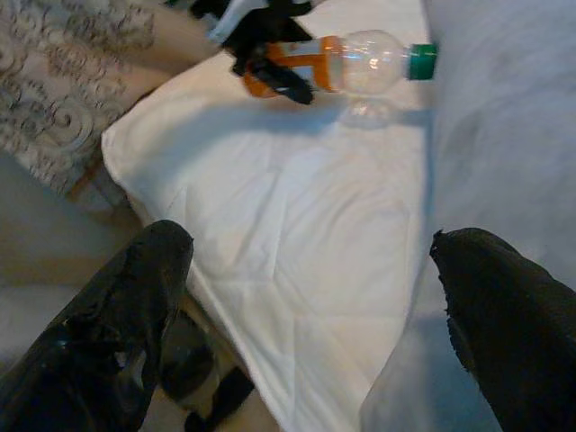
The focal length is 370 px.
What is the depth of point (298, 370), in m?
0.264
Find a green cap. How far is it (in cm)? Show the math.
Position in the image: (420, 61)
Edges: (421, 80), (423, 44)
Apparent size = sqrt((423 - 421)**2 + (80 - 44)**2) = 36 px
Actual size ~ 2.7 cm
Depth = focal length * actual size / apparent size = 370 * 2.7 / 36 = 27.8 cm
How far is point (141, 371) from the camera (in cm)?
6.8
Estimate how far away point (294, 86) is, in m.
0.322
